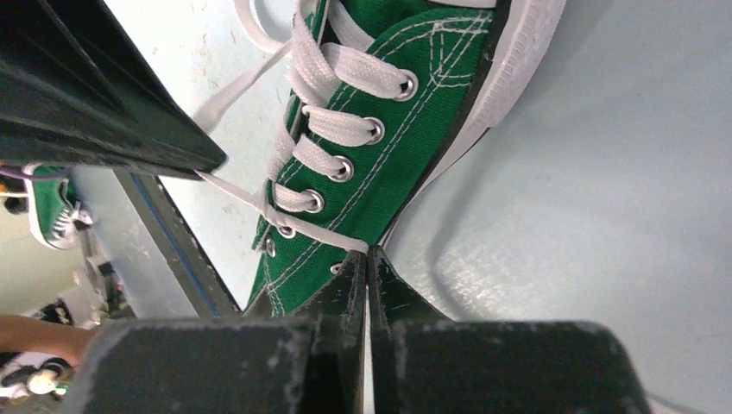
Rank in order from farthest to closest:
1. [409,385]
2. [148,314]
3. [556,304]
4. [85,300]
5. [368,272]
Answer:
1. [85,300]
2. [148,314]
3. [556,304]
4. [368,272]
5. [409,385]

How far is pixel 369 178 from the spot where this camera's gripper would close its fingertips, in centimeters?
3.3

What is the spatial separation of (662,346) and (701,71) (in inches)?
3.65

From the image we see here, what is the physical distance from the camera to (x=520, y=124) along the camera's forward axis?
5.42 inches

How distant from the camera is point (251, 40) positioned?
0.706 feet

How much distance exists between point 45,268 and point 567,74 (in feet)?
4.722

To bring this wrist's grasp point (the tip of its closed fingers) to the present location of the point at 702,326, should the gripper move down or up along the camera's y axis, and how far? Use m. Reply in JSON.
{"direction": "down", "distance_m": 0.021}

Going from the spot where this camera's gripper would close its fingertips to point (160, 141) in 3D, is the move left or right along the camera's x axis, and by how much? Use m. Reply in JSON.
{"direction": "left", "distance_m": 0.073}

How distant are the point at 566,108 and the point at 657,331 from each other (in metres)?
0.085

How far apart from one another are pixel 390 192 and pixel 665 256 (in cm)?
9.4

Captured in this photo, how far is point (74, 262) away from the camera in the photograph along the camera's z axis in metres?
1.046

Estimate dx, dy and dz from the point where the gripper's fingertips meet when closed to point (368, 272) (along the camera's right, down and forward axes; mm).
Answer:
(0, 2, -37)

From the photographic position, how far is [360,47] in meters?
0.115

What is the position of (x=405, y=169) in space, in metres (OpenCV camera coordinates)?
(0.013, -0.014, 0.133)

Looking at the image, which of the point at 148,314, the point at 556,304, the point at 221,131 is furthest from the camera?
the point at 148,314

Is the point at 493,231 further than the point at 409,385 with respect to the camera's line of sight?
Yes

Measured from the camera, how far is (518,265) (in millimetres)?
158

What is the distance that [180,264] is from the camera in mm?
460

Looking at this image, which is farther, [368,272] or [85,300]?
[85,300]

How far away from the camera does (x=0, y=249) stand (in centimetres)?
112.3

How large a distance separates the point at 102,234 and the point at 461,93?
2.863 ft

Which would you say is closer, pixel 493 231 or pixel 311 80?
pixel 311 80

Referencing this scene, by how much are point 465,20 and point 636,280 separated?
10.6cm

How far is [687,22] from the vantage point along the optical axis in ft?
0.325

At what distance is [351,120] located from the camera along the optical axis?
11.7cm

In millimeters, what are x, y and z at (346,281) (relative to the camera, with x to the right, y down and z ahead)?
(-6, 21, 103)

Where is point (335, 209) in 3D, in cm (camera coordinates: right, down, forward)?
(-1.3, 0.1, 13.9)
